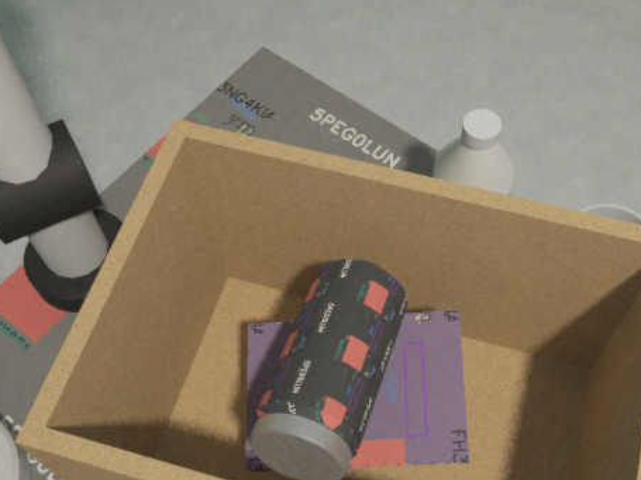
Work out how far the jar near 330,372 is from the camera's viewpoint. Reply in plain English. Answer: I'd estimate 21.3 in.
Which has the lower depth value, the point at 512,259 or the point at 220,270? Reply in plain English. Answer: The point at 512,259 is the nearer one.
Report the depth value at the point at 47,47. Reply in plain English. Answer: 84.7 in, roughly.
Which one is deeper in the image, the point at 140,380 or the point at 226,369? Reply in plain English. Answer: The point at 226,369 is deeper.
